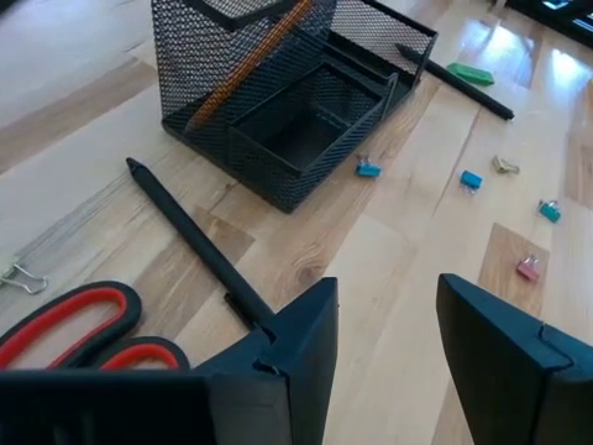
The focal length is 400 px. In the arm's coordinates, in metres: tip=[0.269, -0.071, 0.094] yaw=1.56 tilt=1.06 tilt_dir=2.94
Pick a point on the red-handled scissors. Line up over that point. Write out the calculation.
Red-handled scissors: pixel (105, 352)
Where the gripper would land: (301, 401)
Offset right in the picture ≈ -0.087 m
Offset up in the picture ≈ 0.011 m
Picture right, in the arm's axes = (cos(yaw), sin(yaw)) = (cos(1.56), sin(1.56)) = (0.011, 1.000)
Picture up, in the arm's axes = (-sin(yaw), cos(yaw)) = (-1.000, 0.011)
Move = offset right × picture right + offset up × picture up = -0.087 × (0.011, 1.000) + 0.011 × (-1.000, 0.011) = (-0.012, -0.087) m
Target = tip + move = (0.269, -0.071) + (-0.012, -0.087) = (0.257, -0.158) m
Length of the move = √((-0.012)² + (-0.087)²) = 0.088 m
Already lined up (within 0.02 m)? 0.088 ≥ 0.02, so no
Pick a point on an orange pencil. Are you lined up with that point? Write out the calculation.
Orange pencil: pixel (283, 26)
Where the gripper would land: (301, 401)
Offset right in the picture ≈ -0.046 m
Offset up in the picture ≈ 0.176 m
Picture right, in the arm's axes = (cos(yaw), sin(yaw)) = (cos(1.56), sin(1.56)) = (0.011, 1.000)
Picture up, in the arm's axes = (-sin(yaw), cos(yaw)) = (-1.000, 0.011)
Move = offset right × picture right + offset up × picture up = -0.046 × (0.011, 1.000) + 0.176 × (-1.000, 0.011) = (-0.177, -0.044) m
Target = tip + move = (0.269, -0.071) + (-0.177, -0.044) = (0.092, -0.115) m
Length of the move = √((-0.177)² + (-0.044)²) = 0.182 m
Lined up (within 0.02 m)? 0.182 ≥ 0.02, so no
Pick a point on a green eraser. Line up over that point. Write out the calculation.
Green eraser: pixel (472, 74)
Where the gripper would land: (301, 401)
Offset right in the picture ≈ 0.144 m
Offset up in the picture ≈ 0.327 m
Picture right, in the arm's axes = (cos(yaw), sin(yaw)) = (cos(1.56), sin(1.56)) = (0.011, 1.000)
Picture up, in the arm's axes = (-sin(yaw), cos(yaw)) = (-1.000, 0.011)
Move = offset right × picture right + offset up × picture up = 0.144 × (0.011, 1.000) + 0.327 × (-1.000, 0.011) = (-0.325, 0.148) m
Target = tip + move = (0.269, -0.071) + (-0.325, 0.148) = (-0.056, 0.077) m
Length of the move = √((-0.325)² + 0.148²) = 0.357 m
Already lined up (within 0.02 m)? 0.357 ≥ 0.02, so no
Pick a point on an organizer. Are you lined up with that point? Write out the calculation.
Organizer: pixel (285, 74)
Where the gripper would land: (301, 401)
Offset right in the picture ≈ -0.038 m
Offset up in the picture ≈ 0.187 m
Picture right, in the arm's axes = (cos(yaw), sin(yaw)) = (cos(1.56), sin(1.56)) = (0.011, 1.000)
Picture up, in the arm's axes = (-sin(yaw), cos(yaw)) = (-1.000, 0.011)
Move = offset right × picture right + offset up × picture up = -0.038 × (0.011, 1.000) + 0.187 × (-1.000, 0.011) = (-0.187, -0.036) m
Target = tip + move = (0.269, -0.071) + (-0.187, -0.036) = (0.082, -0.107) m
Length of the move = √((-0.187)² + (-0.036)²) = 0.190 m
Lined up (within 0.02 m)? 0.190 ≥ 0.02, so no
